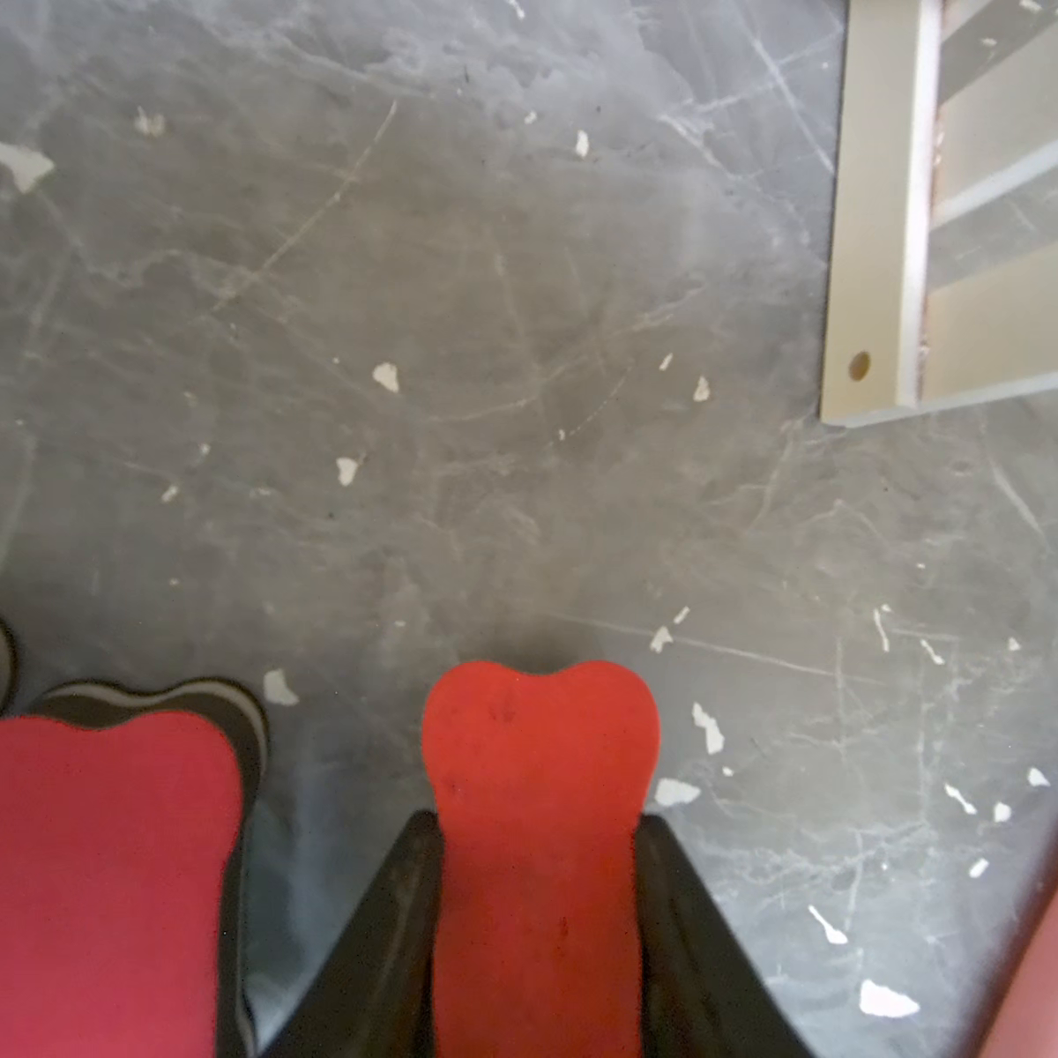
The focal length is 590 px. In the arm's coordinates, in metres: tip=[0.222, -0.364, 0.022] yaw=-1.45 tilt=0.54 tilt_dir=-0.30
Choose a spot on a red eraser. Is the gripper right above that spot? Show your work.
Red eraser: pixel (538, 761)
Going straight down, the gripper lands at: (525, 847)
Error right in the picture ≈ 0.001 m
Error up in the picture ≈ 0.014 m
Picture right, in the arm's axes = (cos(yaw), sin(yaw)) = (cos(-1.45), sin(-1.45)) = (0.121, -0.993)
Picture up, in the arm's axes = (-sin(yaw), cos(yaw)) = (0.993, 0.121)
Move = error right × picture right + error up × picture up = 0.001 × (0.121, -0.993) + 0.014 × (0.993, 0.121) = (0.014, 0.001) m
Target = tip + move = (0.222, -0.364) + (0.014, 0.001) = (0.236, -0.363) m
Length of the move = √(0.014² + 0.001²) = 0.014 m
Lined up (within 0.02 m)? 0.014 < 0.02, so yes
